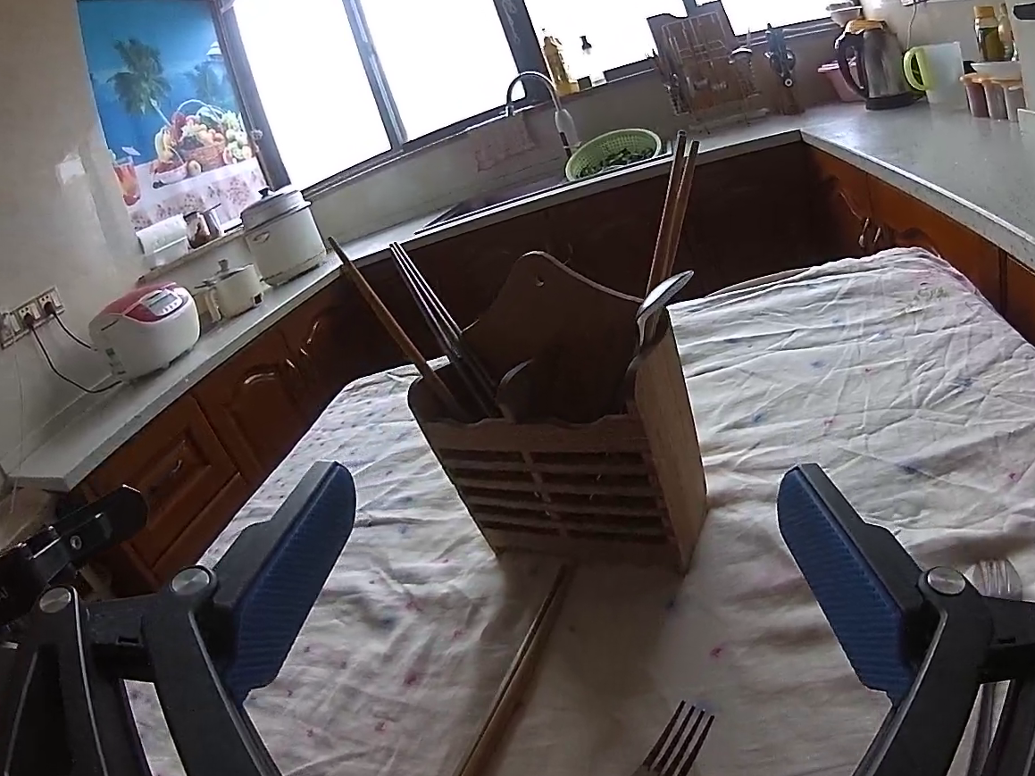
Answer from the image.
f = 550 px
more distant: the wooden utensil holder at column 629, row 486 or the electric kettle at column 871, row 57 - The electric kettle
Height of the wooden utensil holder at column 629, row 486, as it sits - 11.9 centimetres
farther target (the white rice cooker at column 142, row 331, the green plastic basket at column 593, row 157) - The green plastic basket
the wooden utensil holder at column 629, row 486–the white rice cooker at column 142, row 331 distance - 135.0 centimetres
